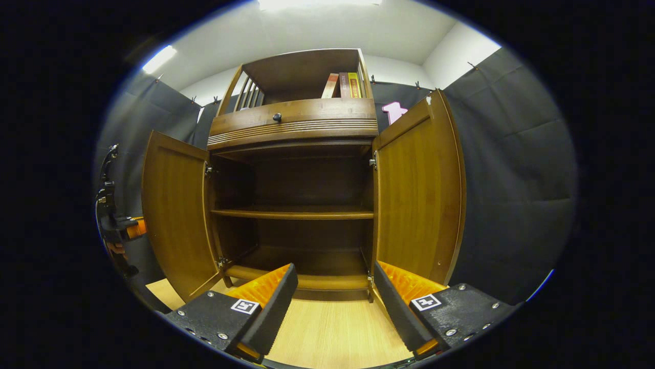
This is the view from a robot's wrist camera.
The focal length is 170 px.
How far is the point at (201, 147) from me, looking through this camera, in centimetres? 101.4
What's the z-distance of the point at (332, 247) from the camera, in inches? 32.0
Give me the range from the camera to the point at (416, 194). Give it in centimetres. 23.1
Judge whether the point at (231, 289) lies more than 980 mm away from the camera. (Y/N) N
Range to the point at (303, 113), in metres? 0.446
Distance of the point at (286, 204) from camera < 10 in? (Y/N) N
